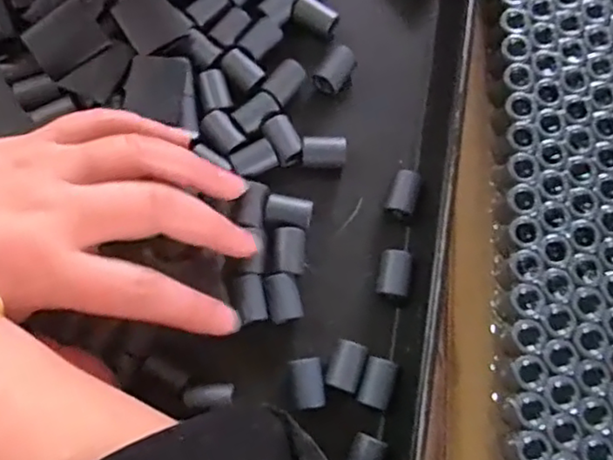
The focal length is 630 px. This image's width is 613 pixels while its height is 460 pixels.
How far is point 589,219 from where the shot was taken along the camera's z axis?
266 mm

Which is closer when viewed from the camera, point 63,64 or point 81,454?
point 81,454

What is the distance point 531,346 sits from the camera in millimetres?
252

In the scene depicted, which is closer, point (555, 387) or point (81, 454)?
point (81, 454)

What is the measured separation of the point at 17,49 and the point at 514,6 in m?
0.23

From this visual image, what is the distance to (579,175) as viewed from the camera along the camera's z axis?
27.1cm

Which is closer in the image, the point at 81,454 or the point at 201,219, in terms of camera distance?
the point at 81,454

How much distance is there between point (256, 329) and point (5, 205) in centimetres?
11.2

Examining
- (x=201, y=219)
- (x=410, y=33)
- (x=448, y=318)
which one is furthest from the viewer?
(x=410, y=33)

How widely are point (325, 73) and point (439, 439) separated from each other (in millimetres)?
169

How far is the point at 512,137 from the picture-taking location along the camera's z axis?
0.28 metres

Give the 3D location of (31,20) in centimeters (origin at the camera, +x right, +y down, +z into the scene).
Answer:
(-12.6, -9.6, 29.0)

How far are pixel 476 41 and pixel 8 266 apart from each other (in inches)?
8.87

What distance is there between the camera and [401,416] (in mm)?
267

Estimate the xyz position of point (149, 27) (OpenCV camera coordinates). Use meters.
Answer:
(-0.073, -0.094, 0.294)

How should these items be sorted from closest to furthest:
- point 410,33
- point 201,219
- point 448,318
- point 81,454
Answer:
1. point 81,454
2. point 201,219
3. point 448,318
4. point 410,33

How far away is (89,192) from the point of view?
230 mm

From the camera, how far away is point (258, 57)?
29.9 centimetres

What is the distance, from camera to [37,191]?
228mm

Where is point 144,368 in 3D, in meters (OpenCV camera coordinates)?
(-0.066, 0.056, 0.257)

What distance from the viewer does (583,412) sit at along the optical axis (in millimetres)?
245

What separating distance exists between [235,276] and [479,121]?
0.14 metres

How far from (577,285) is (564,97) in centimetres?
8.5
